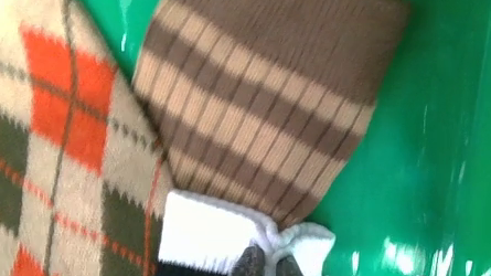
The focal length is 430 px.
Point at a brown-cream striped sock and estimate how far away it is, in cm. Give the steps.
Pixel: (267, 101)
Edge pixels: (147, 31), (371, 116)
Span in the image = sqrt((371 - 147)^2 + (116 - 31)^2) = 240 px
Actual span: about 7.2 cm
Depth = focal length * actual span / span in the image = 430 * 7.2 / 240 = 12.9 cm
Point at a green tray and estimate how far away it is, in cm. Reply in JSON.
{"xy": [455, 156], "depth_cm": 12.9}
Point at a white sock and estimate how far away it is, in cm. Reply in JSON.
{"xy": [201, 255], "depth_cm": 14.0}
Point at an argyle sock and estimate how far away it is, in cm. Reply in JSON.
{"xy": [46, 156], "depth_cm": 14.1}
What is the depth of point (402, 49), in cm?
12.1
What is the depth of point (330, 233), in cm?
14.4
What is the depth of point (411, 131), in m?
0.129
